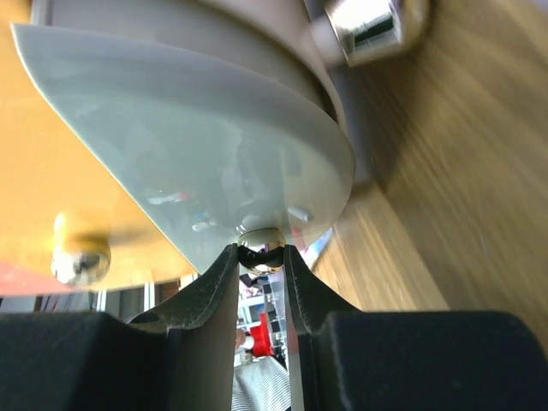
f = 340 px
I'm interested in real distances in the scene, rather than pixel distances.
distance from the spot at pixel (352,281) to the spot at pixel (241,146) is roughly 15.2 centimeters
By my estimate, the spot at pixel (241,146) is 10.1 centimeters from the camera.
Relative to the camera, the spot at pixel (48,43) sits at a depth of 6.8 centimeters.
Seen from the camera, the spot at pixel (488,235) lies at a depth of 9.3 centimeters.
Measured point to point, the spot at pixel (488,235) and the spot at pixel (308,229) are 7.6 centimeters apart.
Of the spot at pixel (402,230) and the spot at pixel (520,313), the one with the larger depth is the spot at pixel (402,230).
